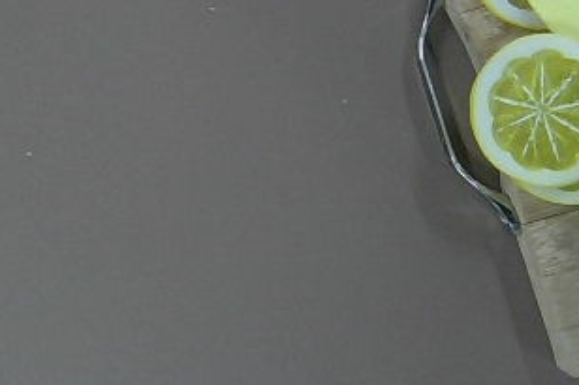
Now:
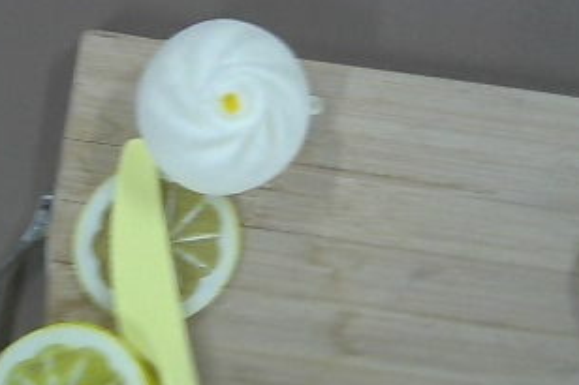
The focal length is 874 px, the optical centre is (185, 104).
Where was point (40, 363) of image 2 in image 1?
[508, 79]
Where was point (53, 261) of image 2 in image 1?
[464, 12]
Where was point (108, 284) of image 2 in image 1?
[521, 5]
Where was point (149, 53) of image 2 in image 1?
out of view
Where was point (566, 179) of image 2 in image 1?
out of view
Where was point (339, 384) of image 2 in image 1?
out of view
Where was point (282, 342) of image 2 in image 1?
out of view
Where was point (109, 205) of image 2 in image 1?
out of view
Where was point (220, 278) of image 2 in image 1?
out of view
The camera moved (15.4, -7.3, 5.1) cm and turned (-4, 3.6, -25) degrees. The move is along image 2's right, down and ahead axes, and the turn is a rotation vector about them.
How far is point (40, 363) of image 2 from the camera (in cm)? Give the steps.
In image 1: (508, 79)
Lens distortion: small
Without the rotation = (508, 79) rotated by (4, -3.6, 25) degrees = (442, 145)
Parallax in x = 442 - 40 = 402 px
Pixels from centre = 442 - 185 = 257 px
Depth = (focal length * move right - pixels from centre * move ahead) / parallax = (874 * 15.4 - 257 * 5.1) / 402 = (13459.6 - 1310.7) / 402 = 12148.9 / 402 = 30.2 cm
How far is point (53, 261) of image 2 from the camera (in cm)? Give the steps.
In image 1: (464, 12)
Lens distortion: small
Without the rotation = (464, 12) rotated by (4, -3.6, 25) degrees = (433, 68)
Parallax in x = 433 - 53 = 380 px
Pixels from centre = 433 - 185 = 248 px
Depth = (focal length * move right - pixels from centre * move ahead) / parallax = (874 * 15.4 - 248 * 5.1) / 380 = (13459.6 - 1264.8) / 380 = 12194.8 / 380 = 32.1 cm
